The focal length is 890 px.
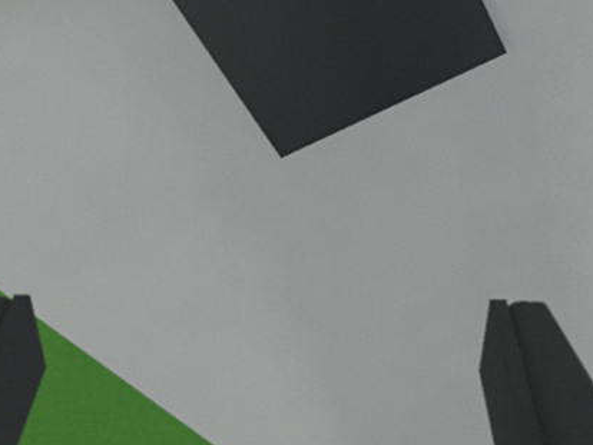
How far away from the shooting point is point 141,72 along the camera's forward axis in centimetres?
27.8

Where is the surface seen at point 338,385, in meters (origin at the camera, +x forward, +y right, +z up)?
(0.362, 0.017, -0.066)

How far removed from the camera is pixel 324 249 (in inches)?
12.56

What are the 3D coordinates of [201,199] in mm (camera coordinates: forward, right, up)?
(307, -33, 8)

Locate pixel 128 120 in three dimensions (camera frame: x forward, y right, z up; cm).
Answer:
(28.9, -5.5, 3.3)

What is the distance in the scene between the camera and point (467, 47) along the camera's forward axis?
0.877 feet

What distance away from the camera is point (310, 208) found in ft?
1.011

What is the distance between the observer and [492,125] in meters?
0.286

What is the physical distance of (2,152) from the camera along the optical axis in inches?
11.73

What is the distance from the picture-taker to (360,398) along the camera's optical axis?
1.200 ft

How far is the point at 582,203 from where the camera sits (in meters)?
0.304

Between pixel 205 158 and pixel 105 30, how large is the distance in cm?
5.3

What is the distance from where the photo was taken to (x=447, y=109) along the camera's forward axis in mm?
283
